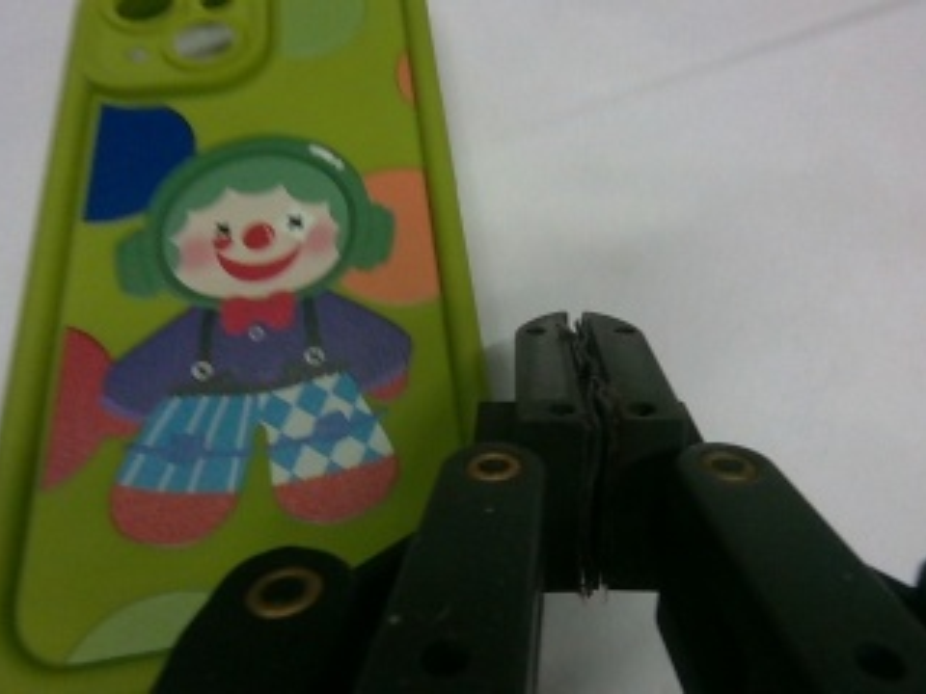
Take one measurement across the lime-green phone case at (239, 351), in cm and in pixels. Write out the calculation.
Physical span ≈ 8.0 cm
Endpoints: (24, 312), (479, 395)
Apparent span = √((479 − 24)² + (395 − 312)²) = 463 px
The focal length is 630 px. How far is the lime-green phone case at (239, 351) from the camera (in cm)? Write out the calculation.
Depth = focal length × physical span ÷ apparent span = 630 × 8.0 ÷ 463 = 10.9 cm
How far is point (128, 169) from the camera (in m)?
0.120
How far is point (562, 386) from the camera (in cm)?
8.1
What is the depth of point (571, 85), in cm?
15.0
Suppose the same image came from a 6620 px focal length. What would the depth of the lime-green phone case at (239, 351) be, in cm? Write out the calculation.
Depth = focal length × physical span ÷ apparent span = 6620 × 8.0 ÷ 463 = 114.4 cm
